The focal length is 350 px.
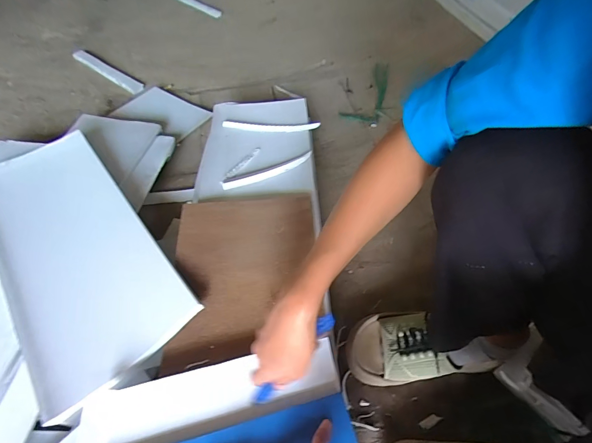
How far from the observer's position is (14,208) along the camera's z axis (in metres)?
0.62

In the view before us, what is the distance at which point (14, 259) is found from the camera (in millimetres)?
569

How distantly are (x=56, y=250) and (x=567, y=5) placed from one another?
68.3 centimetres

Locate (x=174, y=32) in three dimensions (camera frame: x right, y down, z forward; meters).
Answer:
(-0.381, -0.595, 1.087)

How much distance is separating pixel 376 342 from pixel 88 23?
1.31 meters

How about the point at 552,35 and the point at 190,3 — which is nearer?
the point at 552,35

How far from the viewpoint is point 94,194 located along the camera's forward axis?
61.4 cm

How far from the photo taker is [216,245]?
1.851ft

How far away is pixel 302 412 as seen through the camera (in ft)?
1.34

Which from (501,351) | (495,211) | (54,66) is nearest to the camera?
(495,211)

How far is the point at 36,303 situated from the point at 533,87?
651 millimetres

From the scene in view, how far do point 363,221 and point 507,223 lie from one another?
0.12 meters

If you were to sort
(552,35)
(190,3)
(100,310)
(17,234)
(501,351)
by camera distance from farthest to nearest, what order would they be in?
(190,3) > (17,234) > (100,310) > (501,351) > (552,35)

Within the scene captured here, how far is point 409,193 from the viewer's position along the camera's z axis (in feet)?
1.11

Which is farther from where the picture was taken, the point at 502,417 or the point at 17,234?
the point at 17,234

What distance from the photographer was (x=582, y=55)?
18.9 cm

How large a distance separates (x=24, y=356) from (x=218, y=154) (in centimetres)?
44.9

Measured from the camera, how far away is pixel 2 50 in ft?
3.48

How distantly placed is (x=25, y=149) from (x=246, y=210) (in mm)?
495

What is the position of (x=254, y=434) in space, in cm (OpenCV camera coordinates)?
(-4.8, 24.4, 39.5)

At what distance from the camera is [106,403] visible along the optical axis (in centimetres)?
42.6

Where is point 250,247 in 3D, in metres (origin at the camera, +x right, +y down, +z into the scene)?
(-0.074, 0.043, 0.559)

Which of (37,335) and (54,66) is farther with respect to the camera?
(54,66)
